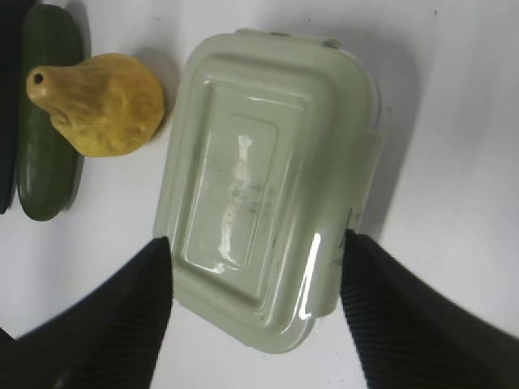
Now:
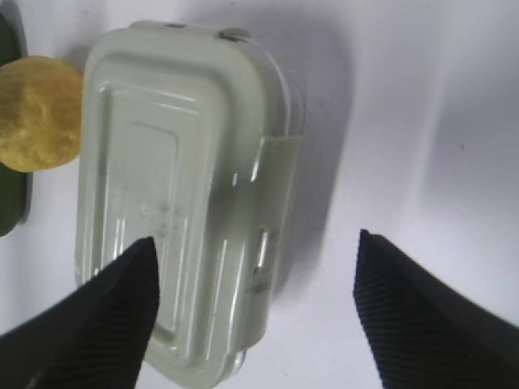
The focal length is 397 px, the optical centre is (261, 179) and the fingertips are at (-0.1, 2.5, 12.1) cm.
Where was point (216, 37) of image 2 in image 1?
[322, 45]
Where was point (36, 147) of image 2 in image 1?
[110, 135]
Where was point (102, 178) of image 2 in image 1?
[196, 160]
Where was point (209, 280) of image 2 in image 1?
[299, 251]
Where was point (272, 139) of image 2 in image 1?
[369, 132]
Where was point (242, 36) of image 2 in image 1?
[338, 46]
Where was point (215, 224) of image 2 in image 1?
[309, 202]
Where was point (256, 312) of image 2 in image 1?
[337, 283]
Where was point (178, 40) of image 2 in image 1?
[287, 46]
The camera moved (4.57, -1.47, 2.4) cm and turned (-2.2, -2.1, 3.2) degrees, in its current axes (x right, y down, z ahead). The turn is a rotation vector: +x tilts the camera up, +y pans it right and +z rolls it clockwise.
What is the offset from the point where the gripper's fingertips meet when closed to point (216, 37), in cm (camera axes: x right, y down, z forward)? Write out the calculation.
Match in image 1: (322, 45)
Lens distortion: small
With the camera's turn undone = (322, 45) rotated by (2.2, 2.1, -3.2) degrees = (330, 23)
Parallax in x = 330 - 216 = 114 px
Pixels from centre = 330 - 261 = 69 px
Depth = (focal length * move right - pixels from centre * move ahead) / parallax = (397 * 4.57 - 69 * 2.4) / 114 = (1814.29 - 165.6) / 114 = 1648.69 / 114 = 14.5 cm
Right of the camera = (x - centre x) * depth / focal length = (216 - 261) * 14.5 / 397 = -1.6 cm
Down from the camera = (y - centre y) * depth / focal length = (37 - 179) * 14.5 / 397 = -5.2 cm
Offset = (right, down, depth) - fingertips = (-1.6, -5.2, 14.5) - (-0.1, 2.5, 12.1) = (-1.5, -7.7, 2.4) cm
Would the fingertips close on that exact spot? no
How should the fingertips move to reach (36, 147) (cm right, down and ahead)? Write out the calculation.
Match in image 1: (110, 135)
Lens distortion: small
With the camera's turn undone = (110, 135) rotated by (2.2, 2.1, -3.2) degrees = (123, 128)
Parallax in x = 123 - 36 = 87 px
Pixels from centre = 123 - 261 = -138 px
Depth = (focal length * move right - pixels from centre * move ahead) / parallax = (397 * 4.57 - (-138) * 2.4) / 87 = (1814.29 - (-331.2)) / 87 = 2145.49 / 87 = 24.7 cm
Right of the camera = (x - centre x) * depth / focal length = (36 - 261) * 24.7 / 397 = -14.0 cm
Down from the camera = (y - centre y) * depth / focal length = (147 - 179) * 24.7 / 397 = -2.0 cm
Offset = (right, down, depth) - fingertips = (-14.0, -2.0, 24.7) - (-0.1, 2.5, 12.1) = (-13.9, -4.5, 12.6) cm
Would the fingertips close on that exact spot? no
